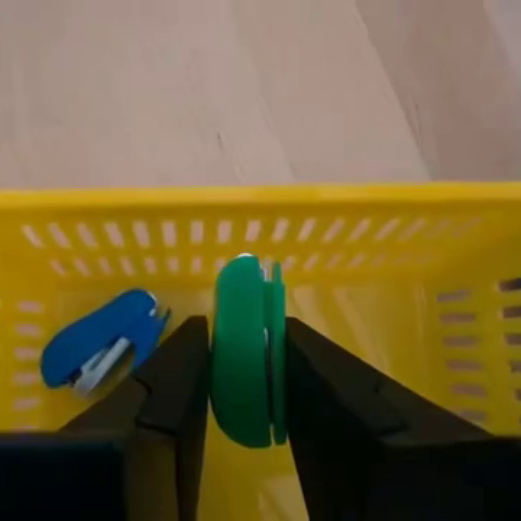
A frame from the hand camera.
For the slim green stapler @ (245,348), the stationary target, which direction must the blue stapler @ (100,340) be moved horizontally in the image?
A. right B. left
A. right
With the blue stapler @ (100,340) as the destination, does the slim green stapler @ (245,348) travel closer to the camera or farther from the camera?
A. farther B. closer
A. farther
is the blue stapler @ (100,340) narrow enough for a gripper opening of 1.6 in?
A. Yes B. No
A. Yes
